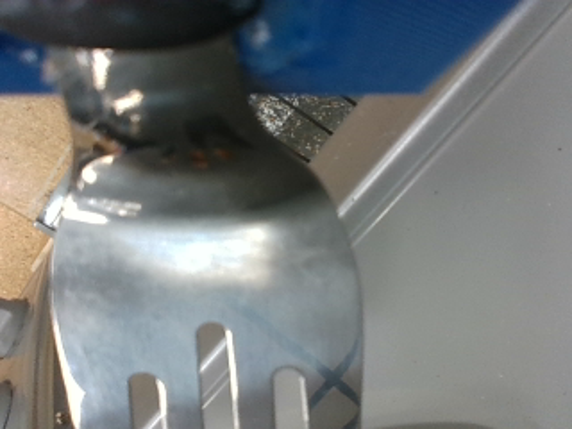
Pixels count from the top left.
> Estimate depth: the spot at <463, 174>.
~15.2 centimeters.
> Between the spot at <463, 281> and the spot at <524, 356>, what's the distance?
~4.6 centimeters.
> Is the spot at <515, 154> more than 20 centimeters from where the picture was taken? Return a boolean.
False
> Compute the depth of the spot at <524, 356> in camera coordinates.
~19.4 centimeters.
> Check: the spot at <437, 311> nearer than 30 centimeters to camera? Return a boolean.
True
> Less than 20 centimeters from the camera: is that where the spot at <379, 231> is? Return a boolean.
True
